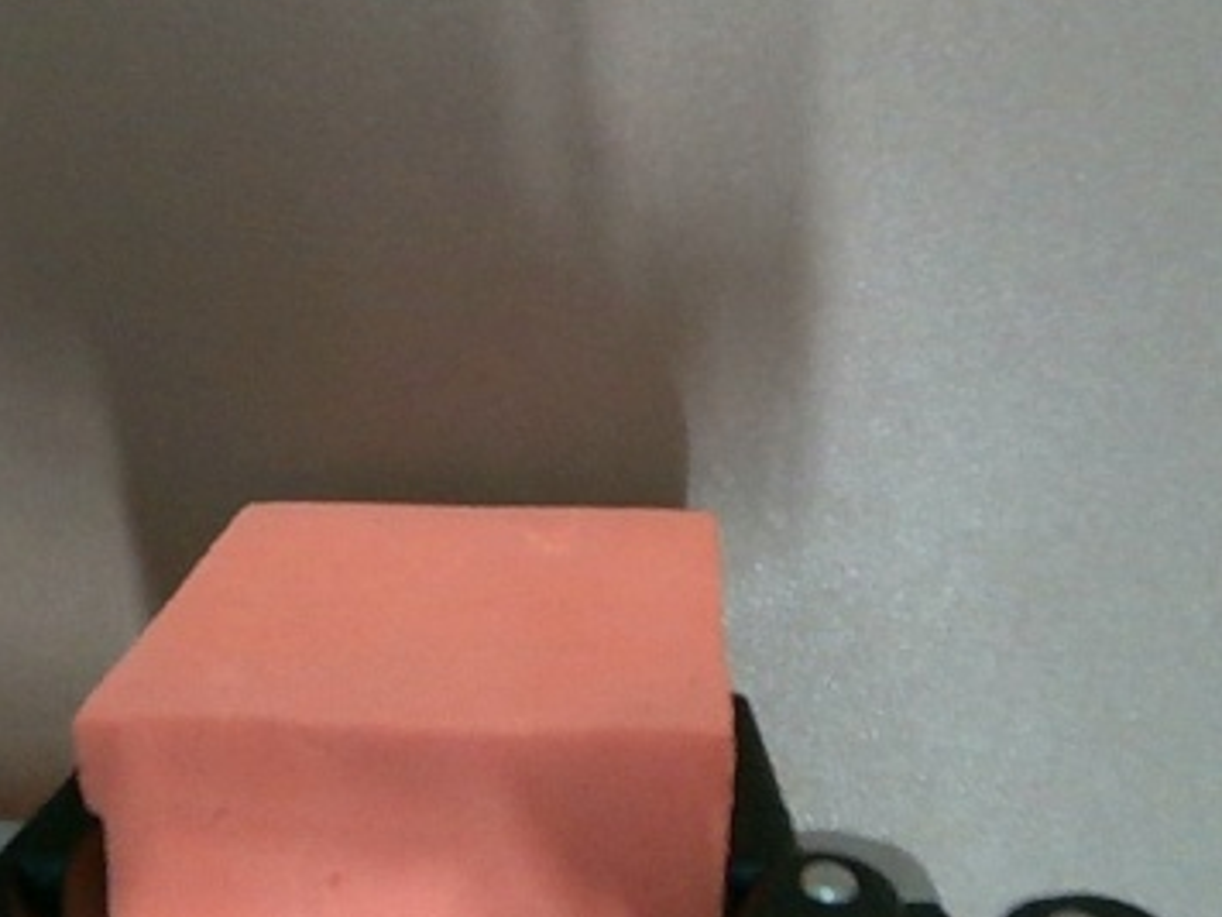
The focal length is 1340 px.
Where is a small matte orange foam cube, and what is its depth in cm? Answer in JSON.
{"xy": [413, 753], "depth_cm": 11.7}
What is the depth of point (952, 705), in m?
0.186
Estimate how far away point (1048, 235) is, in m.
0.171
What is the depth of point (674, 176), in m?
0.172
